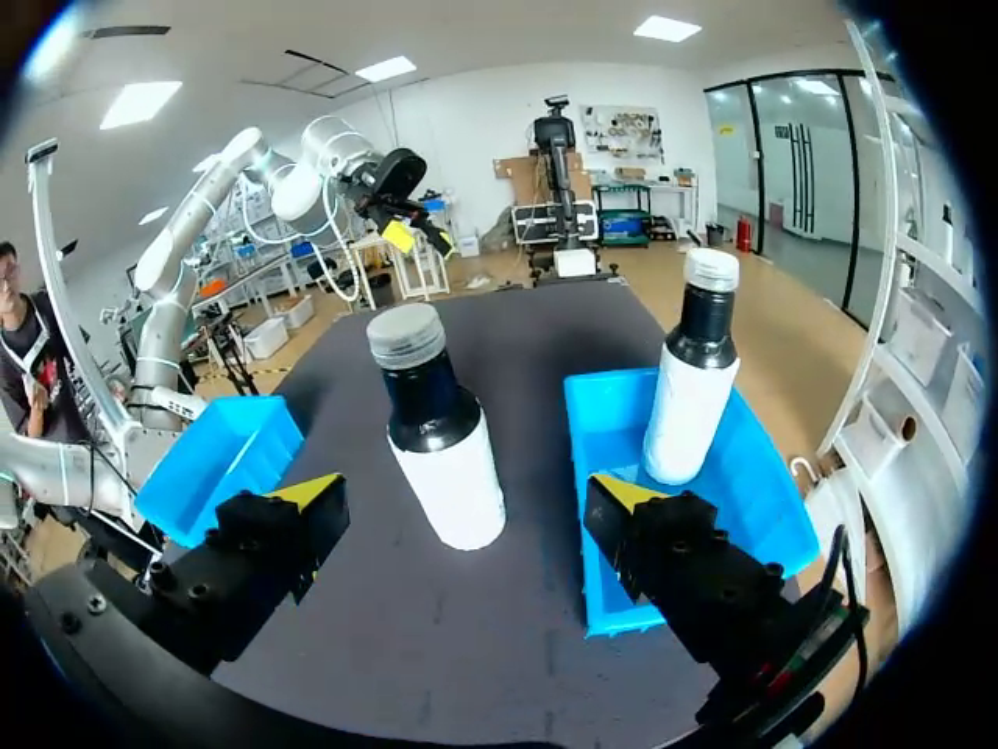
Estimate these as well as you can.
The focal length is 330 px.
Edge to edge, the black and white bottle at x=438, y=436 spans 6.0 cm.
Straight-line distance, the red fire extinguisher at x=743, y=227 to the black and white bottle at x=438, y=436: 448.2 cm.
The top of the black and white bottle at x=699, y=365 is 20.2 cm above the table.
